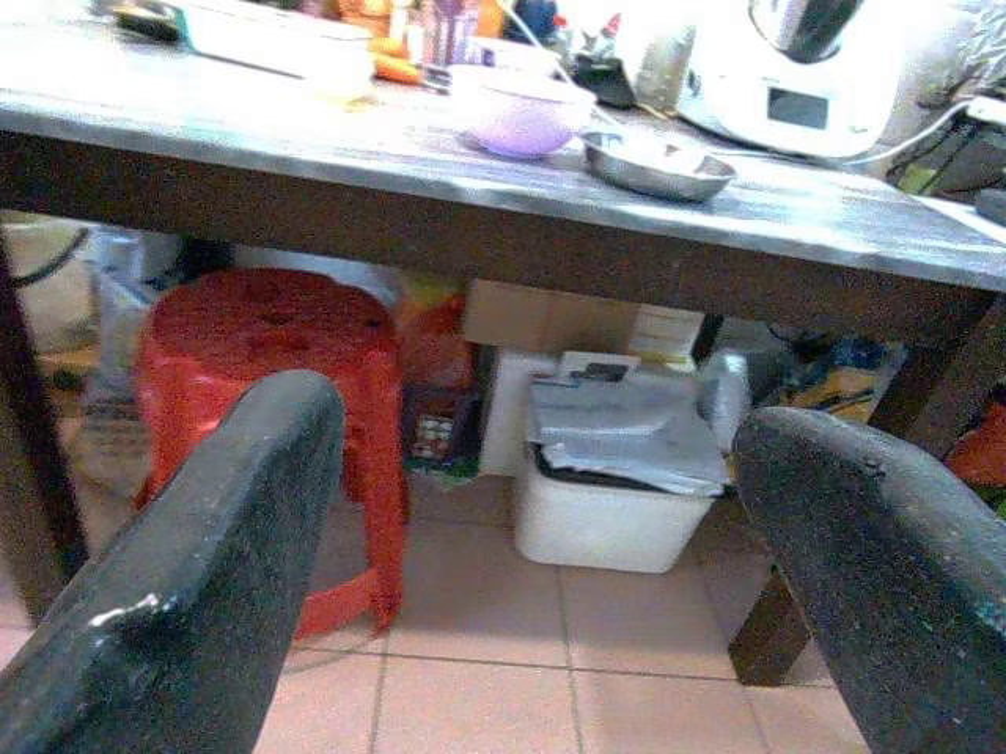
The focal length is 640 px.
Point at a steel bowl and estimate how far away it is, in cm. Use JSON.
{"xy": [665, 172], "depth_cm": 55.7}
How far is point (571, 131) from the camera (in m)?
0.59
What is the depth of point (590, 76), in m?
1.02
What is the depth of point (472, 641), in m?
0.99
